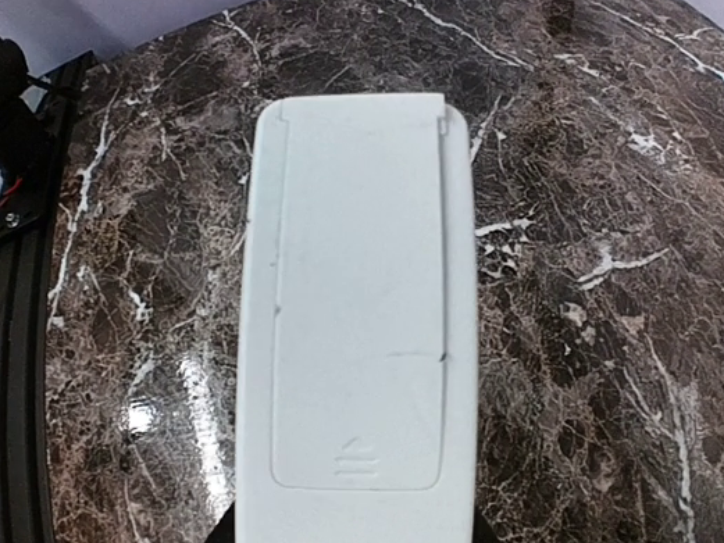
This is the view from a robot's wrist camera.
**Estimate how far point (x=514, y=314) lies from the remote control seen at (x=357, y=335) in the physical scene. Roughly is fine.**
8in

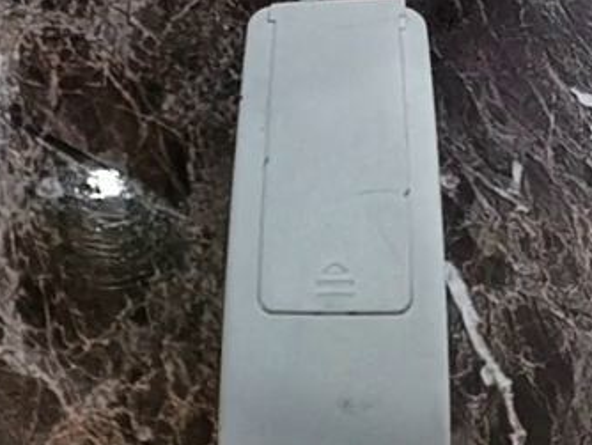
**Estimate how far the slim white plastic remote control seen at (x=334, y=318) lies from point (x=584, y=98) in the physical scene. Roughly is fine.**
6in

